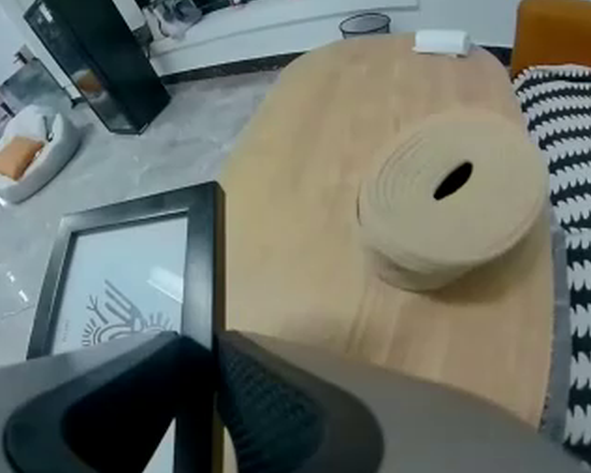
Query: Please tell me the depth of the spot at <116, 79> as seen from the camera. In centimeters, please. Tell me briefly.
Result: It's 125.7 cm away.
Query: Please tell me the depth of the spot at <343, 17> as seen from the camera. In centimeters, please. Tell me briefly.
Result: It's 116.6 cm away.
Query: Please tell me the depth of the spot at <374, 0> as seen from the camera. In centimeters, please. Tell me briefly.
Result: It's 106.4 cm away.
